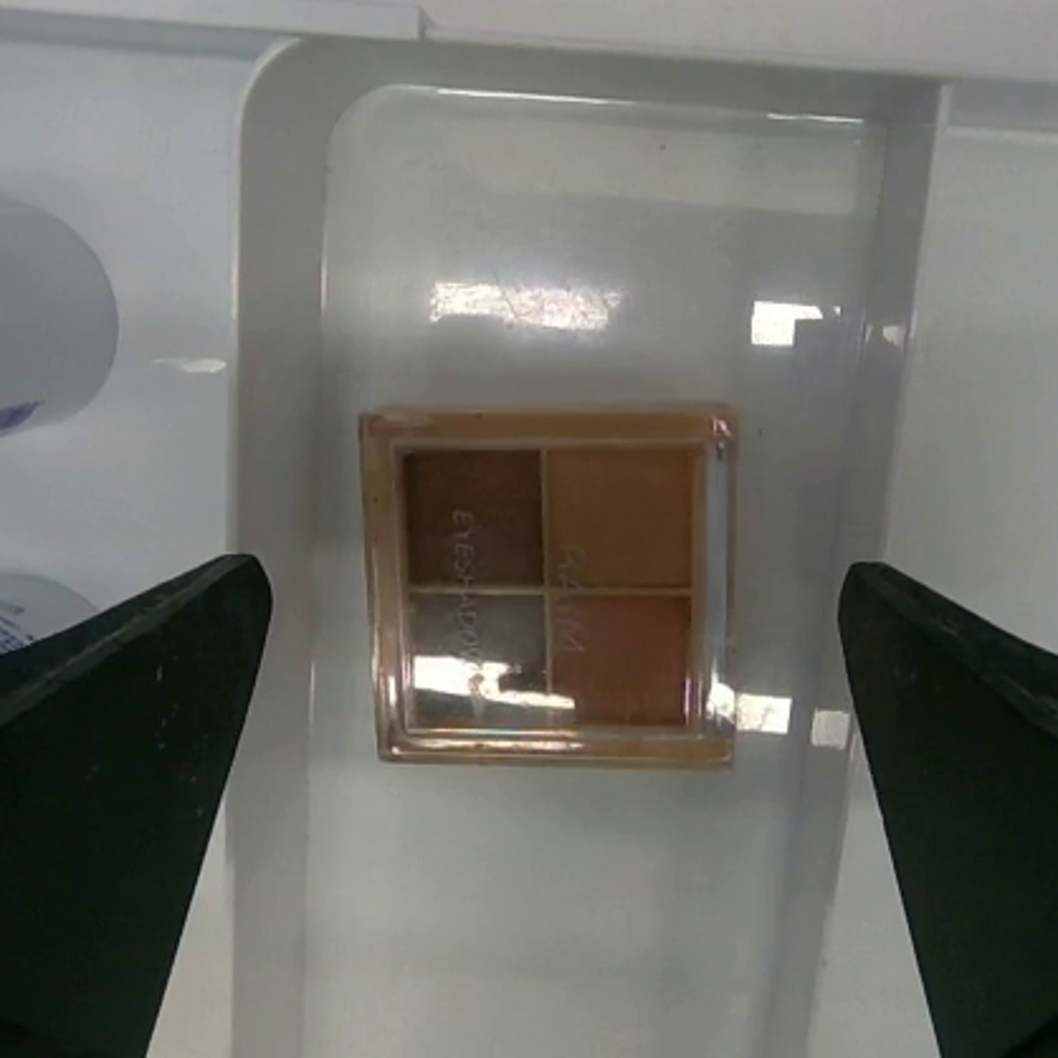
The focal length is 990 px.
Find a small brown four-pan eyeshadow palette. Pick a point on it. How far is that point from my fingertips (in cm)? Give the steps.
Where the fingertips would meet: pixel (553, 579), depth ≈ 14.9 cm
Small brown four-pan eyeshadow palette: pixel (545, 545), depth ≈ 17.1 cm
Forward = object depth - fingertip depth = 17.1 - 14.9 = 2.2 cm
Right of the fingertips ≈ -0.2 cm
Down from the fingertips ≈ -0.3 cm
Straight-line distance = sqrt(forward^2 + right^2 + down^2) = sqrt(2.2^2 + (-0.2)^2 + (-0.3)^2) = 2.2 cm
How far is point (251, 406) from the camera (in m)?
0.16
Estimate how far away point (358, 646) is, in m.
0.19
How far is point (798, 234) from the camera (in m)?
0.17
